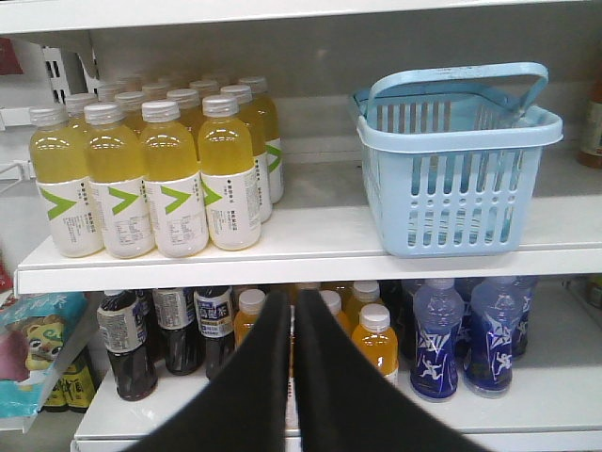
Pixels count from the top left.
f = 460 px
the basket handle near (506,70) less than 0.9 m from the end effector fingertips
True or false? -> true
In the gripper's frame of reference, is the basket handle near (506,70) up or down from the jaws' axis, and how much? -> up: 0.031 m
